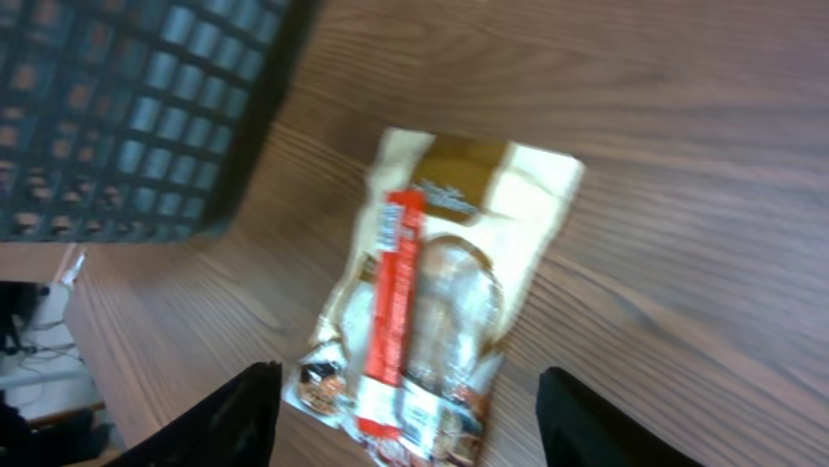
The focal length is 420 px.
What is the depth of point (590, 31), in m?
0.261
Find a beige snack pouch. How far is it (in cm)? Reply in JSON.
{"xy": [499, 186], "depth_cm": 26.2}
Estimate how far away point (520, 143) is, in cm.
27.6
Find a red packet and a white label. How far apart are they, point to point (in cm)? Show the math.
Red packet: at (402, 215), depth: about 28.0 cm
White label: at (421, 402), depth: about 25.5 cm
Offset across the image: about 11.5 cm
Depth offset = 28.0 - 25.5 = 2.5 cm
Distance = sqrt(offset across the image^2 + depth offset^2) = sqrt(11.5^2 + 2.5^2) = 11.8 cm
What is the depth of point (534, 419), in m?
0.246
